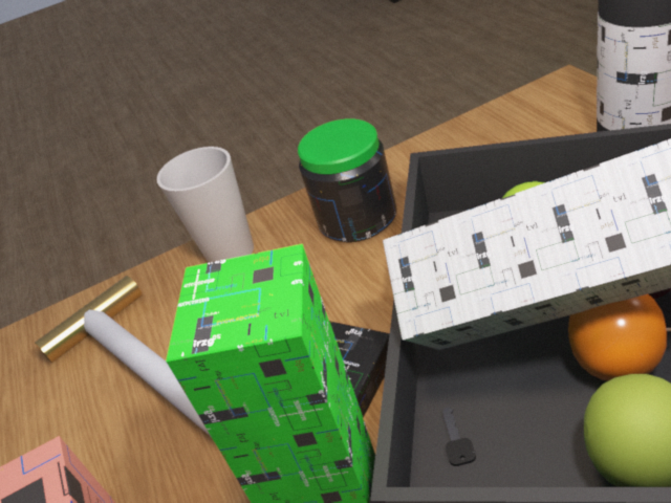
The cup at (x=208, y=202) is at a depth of 67.7 centimeters.
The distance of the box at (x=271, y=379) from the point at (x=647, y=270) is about 23.9 centimeters.
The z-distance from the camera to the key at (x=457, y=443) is 50.6 centimeters.
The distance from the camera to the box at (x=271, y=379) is 34.8 centimeters.
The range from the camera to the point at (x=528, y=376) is 53.9 centimeters.
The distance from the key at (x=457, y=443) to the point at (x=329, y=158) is 29.8 centimeters.
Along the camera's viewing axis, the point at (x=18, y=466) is 42.4 centimeters out.
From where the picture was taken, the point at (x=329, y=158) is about 66.4 centimeters away.
